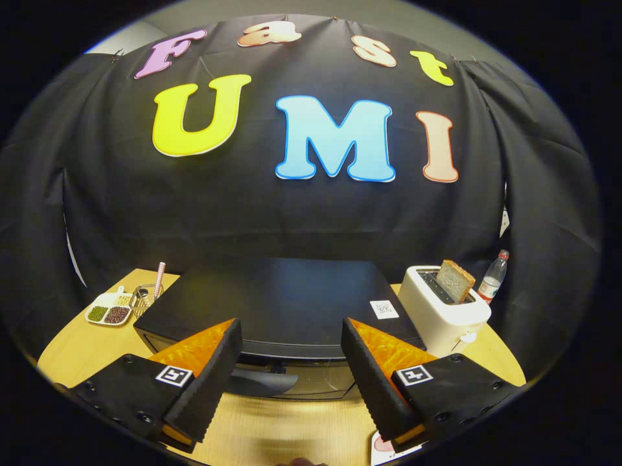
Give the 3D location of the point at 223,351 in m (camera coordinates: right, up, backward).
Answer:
(-0.048, -0.077, -0.091)

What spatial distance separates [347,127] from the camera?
0.525m

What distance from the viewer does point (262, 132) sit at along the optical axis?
498 mm

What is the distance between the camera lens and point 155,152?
1.443 feet

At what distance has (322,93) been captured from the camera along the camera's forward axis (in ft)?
1.590

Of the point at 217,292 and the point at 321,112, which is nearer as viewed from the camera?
the point at 217,292

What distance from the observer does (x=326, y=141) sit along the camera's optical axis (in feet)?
1.737

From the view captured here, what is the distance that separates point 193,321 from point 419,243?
69.6 centimetres

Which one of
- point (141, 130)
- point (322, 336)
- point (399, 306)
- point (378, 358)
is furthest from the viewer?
point (141, 130)

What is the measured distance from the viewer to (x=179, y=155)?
0.457 metres

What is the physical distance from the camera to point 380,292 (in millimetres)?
268

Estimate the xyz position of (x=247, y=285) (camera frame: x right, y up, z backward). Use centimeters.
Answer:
(-8.6, -8.2, -26.6)

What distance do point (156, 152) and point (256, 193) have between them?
354mm

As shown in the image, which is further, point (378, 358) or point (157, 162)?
point (157, 162)

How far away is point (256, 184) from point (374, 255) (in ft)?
1.423

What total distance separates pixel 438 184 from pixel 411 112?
0.303 meters

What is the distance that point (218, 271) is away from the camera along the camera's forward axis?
0.298 metres
